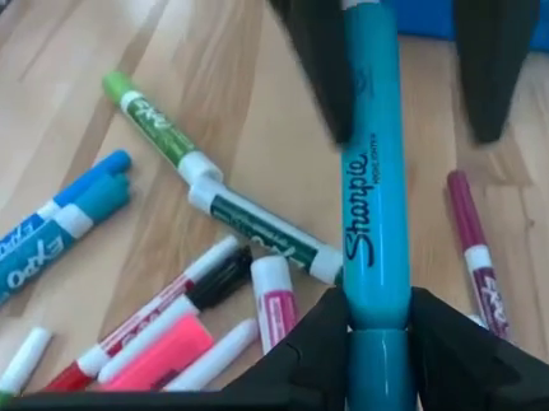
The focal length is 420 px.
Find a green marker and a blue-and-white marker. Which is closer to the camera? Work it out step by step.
Green marker: at (173, 144), depth ≈ 23.4 cm
Blue-and-white marker: at (18, 266), depth ≈ 20.3 cm
Depths: 20.3 < 23.4
Closer: blue-and-white marker
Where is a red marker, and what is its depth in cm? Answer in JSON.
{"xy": [468, 222], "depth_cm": 20.8}
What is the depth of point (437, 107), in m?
0.26
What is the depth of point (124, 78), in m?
0.27
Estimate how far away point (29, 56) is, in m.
0.31
